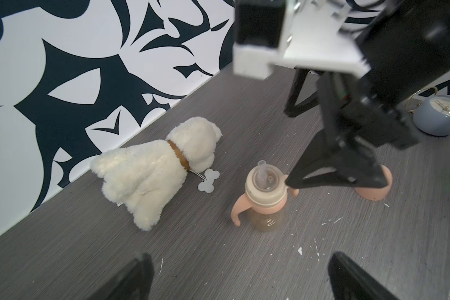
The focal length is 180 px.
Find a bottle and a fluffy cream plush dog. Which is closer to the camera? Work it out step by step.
Bottle: pixel (264, 198), depth: about 24.9 cm
Fluffy cream plush dog: pixel (143, 172), depth: about 32.0 cm
Compare the depths: 24.9 < 32.0
Closer to the camera: bottle
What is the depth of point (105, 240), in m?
0.356
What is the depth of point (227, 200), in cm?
38.1
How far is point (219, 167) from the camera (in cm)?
43.5
